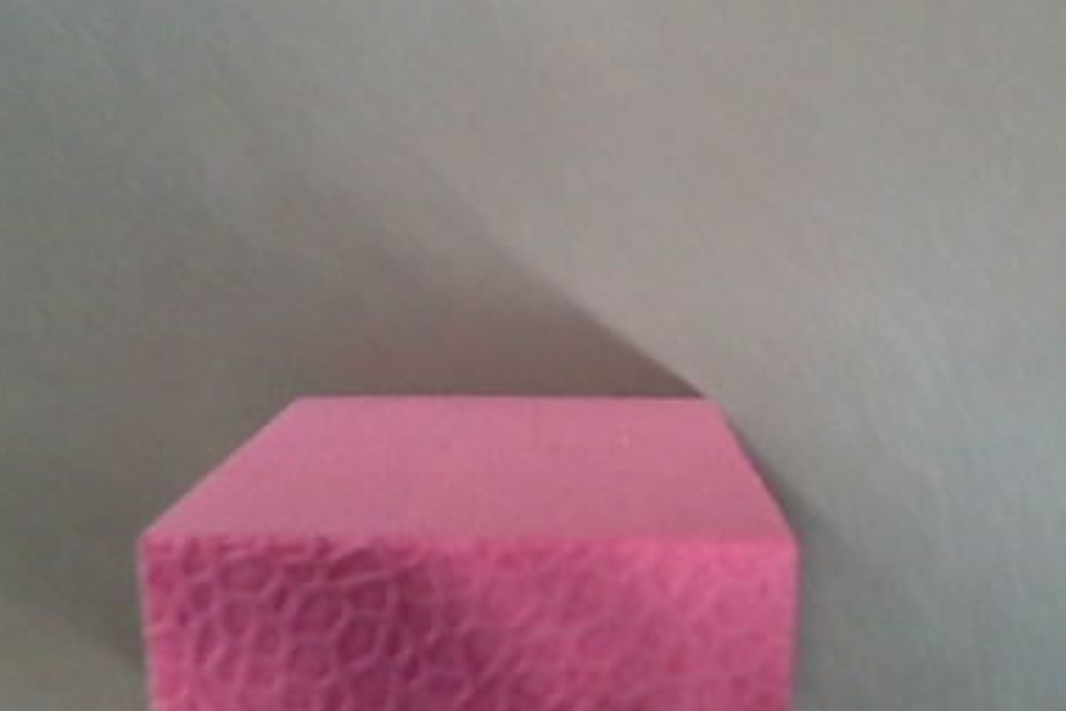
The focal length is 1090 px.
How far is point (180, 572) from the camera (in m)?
0.094
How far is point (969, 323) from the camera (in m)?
0.157
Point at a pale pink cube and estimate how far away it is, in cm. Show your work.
Position in the image: (468, 639)
Edges: (152, 680), (787, 680)
Size in pixels = 787 − 152 = 635 px
Actual size ≈ 5.7 cm
Distance from the camera = focal length × actual size ÷ size in pixels = 1090 × 5.7 ÷ 635 = 9.8 cm
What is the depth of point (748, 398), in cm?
15.8
